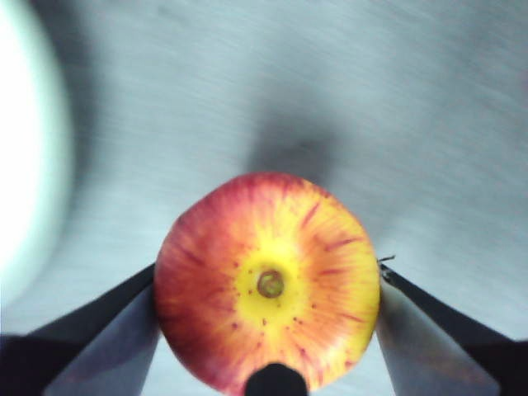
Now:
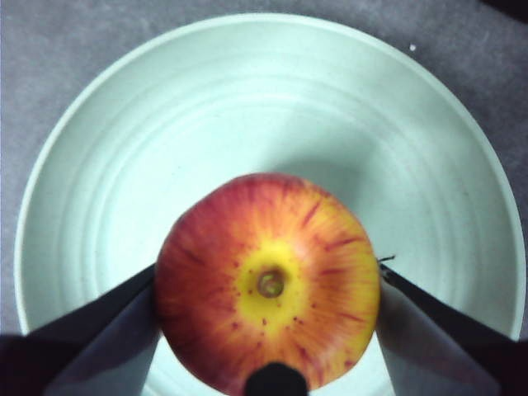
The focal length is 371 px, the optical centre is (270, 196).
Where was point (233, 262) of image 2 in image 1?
moved
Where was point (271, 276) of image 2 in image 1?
moved
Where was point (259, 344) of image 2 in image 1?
moved
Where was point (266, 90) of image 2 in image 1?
out of view
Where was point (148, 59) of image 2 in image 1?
out of view
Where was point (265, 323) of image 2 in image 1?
moved
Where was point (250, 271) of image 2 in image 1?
moved
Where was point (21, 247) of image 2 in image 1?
out of view
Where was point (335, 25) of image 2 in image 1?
out of view
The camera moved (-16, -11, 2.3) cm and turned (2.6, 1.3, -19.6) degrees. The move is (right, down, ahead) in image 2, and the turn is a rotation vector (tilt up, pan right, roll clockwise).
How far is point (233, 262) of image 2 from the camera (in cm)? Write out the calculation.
Same point in image 1: it moved, so can't triangulate
Depth: about 9.7 cm
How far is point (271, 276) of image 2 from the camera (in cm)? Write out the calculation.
Same point in image 1: it moved, so can't triangulate
Depth: about 9.7 cm
